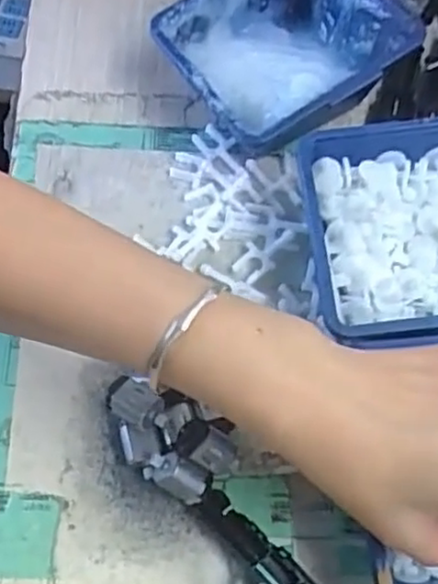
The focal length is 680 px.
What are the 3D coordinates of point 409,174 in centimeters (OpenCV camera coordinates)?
(10.6, -6.4, 40.2)

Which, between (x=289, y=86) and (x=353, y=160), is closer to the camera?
(x=353, y=160)

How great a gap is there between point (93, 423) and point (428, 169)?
0.232 meters

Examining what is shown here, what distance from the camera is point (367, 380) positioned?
0.262 metres

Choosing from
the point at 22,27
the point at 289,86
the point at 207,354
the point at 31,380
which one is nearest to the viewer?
the point at 207,354

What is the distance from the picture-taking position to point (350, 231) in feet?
1.243

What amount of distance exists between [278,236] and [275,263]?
0.016 metres

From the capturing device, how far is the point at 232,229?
0.405 meters

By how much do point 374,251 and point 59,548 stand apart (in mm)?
229

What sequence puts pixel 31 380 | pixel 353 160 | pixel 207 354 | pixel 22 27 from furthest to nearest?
pixel 22 27 → pixel 353 160 → pixel 31 380 → pixel 207 354

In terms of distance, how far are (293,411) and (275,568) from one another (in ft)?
0.370

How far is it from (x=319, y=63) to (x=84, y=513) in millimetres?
309

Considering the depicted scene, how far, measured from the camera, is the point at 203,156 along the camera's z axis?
428 mm

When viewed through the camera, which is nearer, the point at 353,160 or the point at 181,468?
the point at 181,468

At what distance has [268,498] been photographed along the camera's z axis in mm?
341

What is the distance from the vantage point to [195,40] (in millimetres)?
451

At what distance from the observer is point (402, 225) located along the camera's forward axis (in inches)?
15.50

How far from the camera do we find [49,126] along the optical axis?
0.433 meters

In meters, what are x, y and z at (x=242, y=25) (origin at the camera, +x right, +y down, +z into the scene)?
(0.014, -0.168, 0.457)

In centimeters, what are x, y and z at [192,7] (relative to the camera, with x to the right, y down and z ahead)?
(-1.7, -16.9, 43.0)

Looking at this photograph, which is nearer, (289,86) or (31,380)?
(31,380)

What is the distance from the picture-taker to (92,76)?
45.9cm

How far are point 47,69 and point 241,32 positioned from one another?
0.128 m
